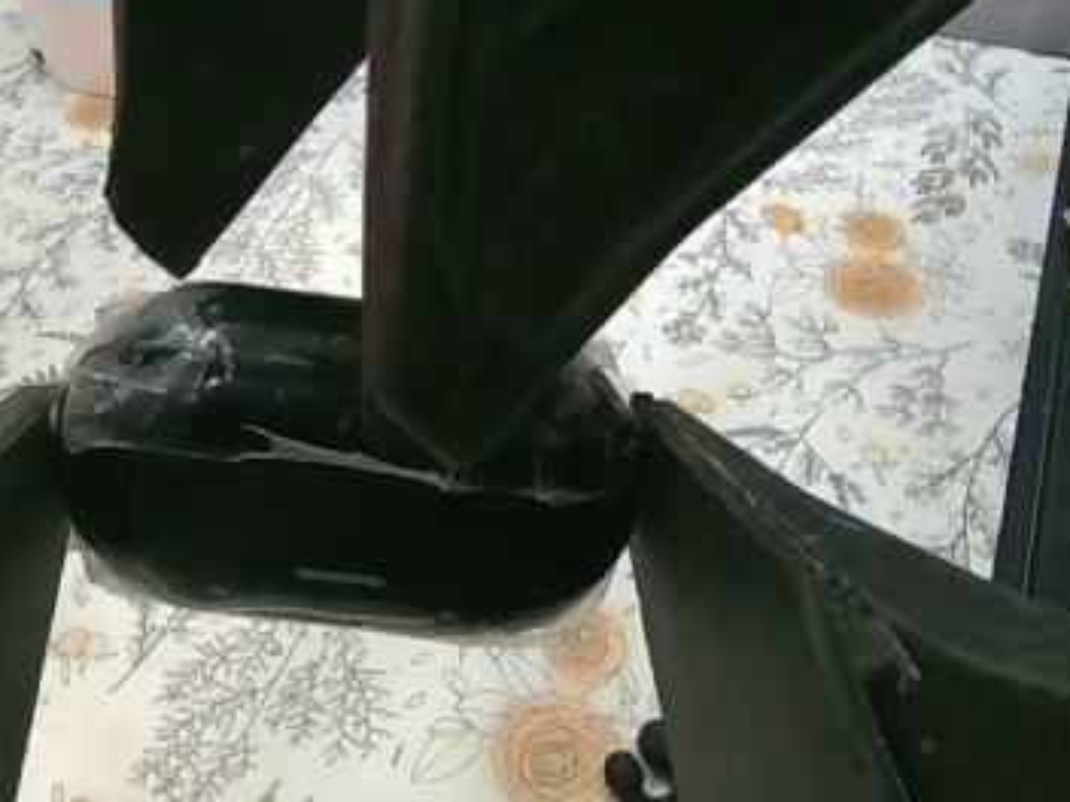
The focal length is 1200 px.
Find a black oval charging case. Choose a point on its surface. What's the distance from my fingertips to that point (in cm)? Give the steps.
Where the fingertips would meet: pixel (351, 422), depth ≈ 14.9 cm
Black oval charging case: pixel (235, 487), depth ≈ 12.6 cm
Ahead = object depth - fingertip depth = 12.6 - 14.9 = -2.3 cm
Right of the fingertips ≈ -1.2 cm
Down from the fingertips ≈ 0.4 cm
Straight-line distance = sqrt(ahead^2 + right^2 + down^2) = sqrt((-2.3)^2 + (-1.2)^2 + 0.4^2) = 2.6 cm
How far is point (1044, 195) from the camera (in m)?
0.55
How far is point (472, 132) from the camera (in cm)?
9.4
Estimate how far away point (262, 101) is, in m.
0.18
